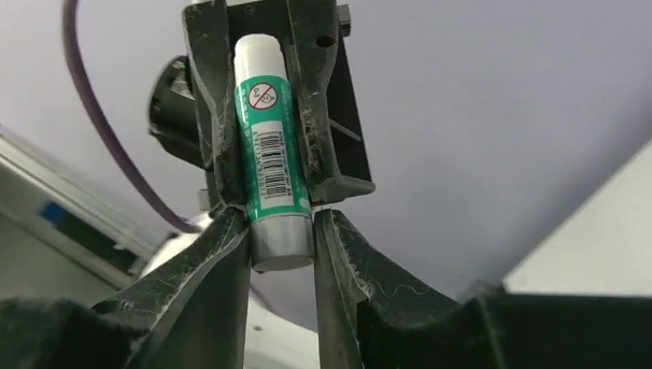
Can you tell how far the white-and-green glue stick at (268, 132) is from the camera (cm)? Answer: 14.0
Is point (215, 307) in front of point (507, 101), as seen from the camera? Answer: Yes
Now find how far point (382, 157) is from the white-and-green glue stick at (268, 132). [cm] Answer: 59.1
what is the distance from camera to point (642, 250) minus the distance to point (334, 12)
[cm] Answer: 33.8
Depth reading at point (382, 157) (cm)? Answer: 72.2
